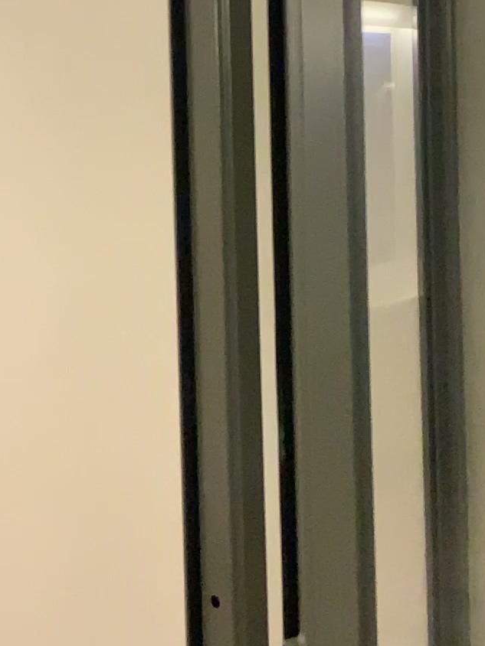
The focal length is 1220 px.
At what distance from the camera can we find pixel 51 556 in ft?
9.54

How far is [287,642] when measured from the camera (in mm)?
1210

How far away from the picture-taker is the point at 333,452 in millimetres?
1139

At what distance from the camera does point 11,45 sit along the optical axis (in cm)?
277

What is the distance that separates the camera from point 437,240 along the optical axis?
1165 millimetres

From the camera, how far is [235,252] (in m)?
1.23

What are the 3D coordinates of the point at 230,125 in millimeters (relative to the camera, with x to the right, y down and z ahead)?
(-12, -197, 1209)

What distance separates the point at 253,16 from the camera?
116 cm

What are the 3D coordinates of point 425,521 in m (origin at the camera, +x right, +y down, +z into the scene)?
(0.18, 0.19, 1.21)

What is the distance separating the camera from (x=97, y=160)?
265 centimetres

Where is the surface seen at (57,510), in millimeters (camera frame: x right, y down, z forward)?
(-426, 428, 2878)

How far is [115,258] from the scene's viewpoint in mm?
2662
